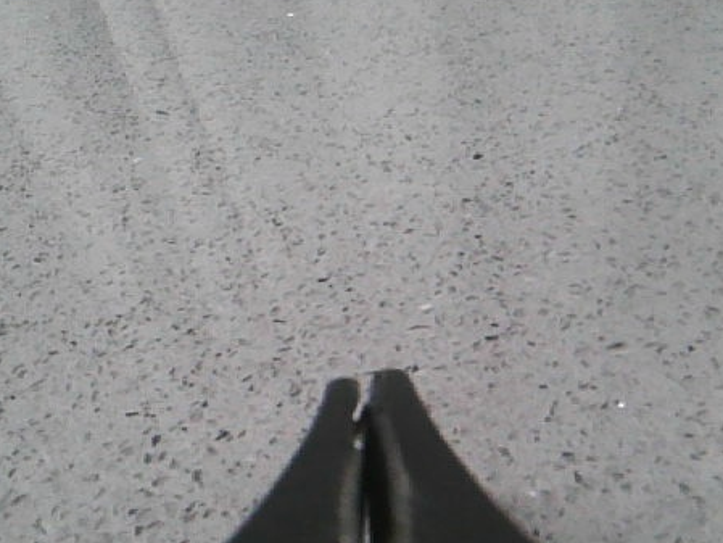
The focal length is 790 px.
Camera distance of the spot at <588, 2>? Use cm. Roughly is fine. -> Maybe 34 cm.
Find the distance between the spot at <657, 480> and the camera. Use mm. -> I'd say 158 mm.
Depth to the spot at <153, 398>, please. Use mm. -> Around 190 mm.
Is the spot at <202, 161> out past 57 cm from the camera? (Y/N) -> N
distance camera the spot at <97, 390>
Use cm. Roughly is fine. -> The depth is 19 cm.
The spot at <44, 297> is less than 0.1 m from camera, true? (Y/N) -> N
